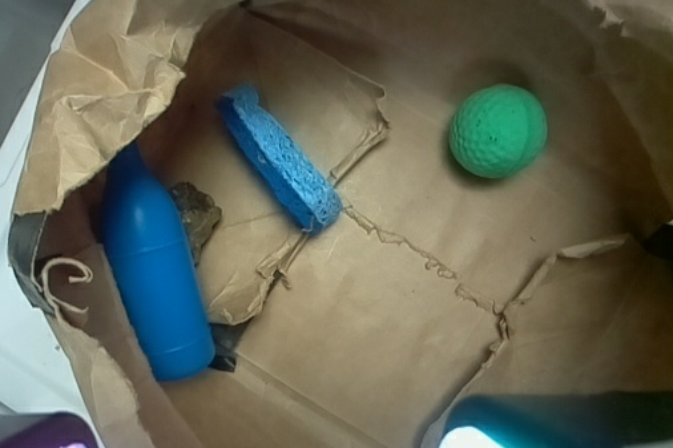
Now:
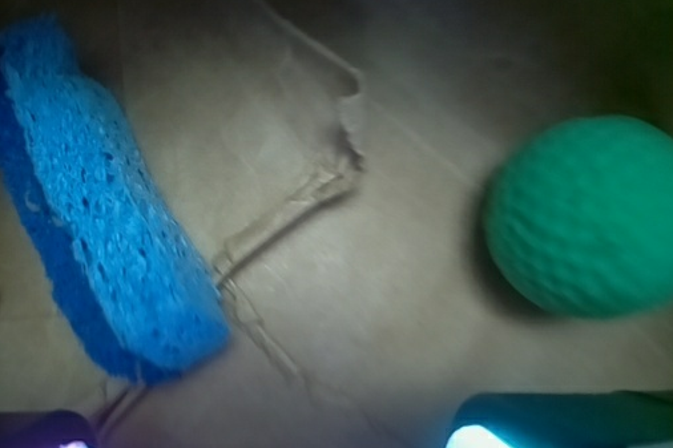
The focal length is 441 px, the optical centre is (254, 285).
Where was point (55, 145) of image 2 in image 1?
[265, 136]
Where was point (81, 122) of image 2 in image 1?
[274, 125]
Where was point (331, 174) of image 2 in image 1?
[375, 132]
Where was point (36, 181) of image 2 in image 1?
[261, 151]
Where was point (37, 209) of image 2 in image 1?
[264, 162]
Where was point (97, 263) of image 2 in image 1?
[293, 178]
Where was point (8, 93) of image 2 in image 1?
[240, 117]
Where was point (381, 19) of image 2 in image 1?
[388, 55]
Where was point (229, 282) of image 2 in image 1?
[334, 190]
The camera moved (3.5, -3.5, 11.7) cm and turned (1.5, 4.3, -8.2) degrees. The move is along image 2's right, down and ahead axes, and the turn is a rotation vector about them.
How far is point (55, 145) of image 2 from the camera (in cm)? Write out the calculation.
Same point in image 1: (265, 136)
Lens distortion: small
With the camera's turn undone = (265, 136) rotated by (-1.5, -4.3, 8.2) degrees = (252, 150)
Parallax in x = 252 - 55 = 197 px
Pixels from centre = 252 - 254 = -2 px
Depth = (focal length · move right - pixels from centre · move ahead) / parallax = (441 · 3.5 - (-2) · 11.7) / 197 = (1543.5 - (-23.4)) / 197 = 1566.9 / 197 = 8.0 cm
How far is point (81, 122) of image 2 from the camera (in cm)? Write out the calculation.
Same point in image 1: (274, 125)
Lens distortion: small
With the camera's turn undone = (274, 125) rotated by (-1.5, -4.3, 8.2) degrees = (263, 140)
Parallax in x = 263 - 81 = 182 px
Pixels from centre = 263 - 254 = 9 px
Depth = (focal length · move right - pixels from centre · move ahead) / parallax = (441 · 3.5 - 9 · 11.7) / 182 = (1543.5 - 105.3) / 182 = 1438.2 / 182 = 7.9 cm
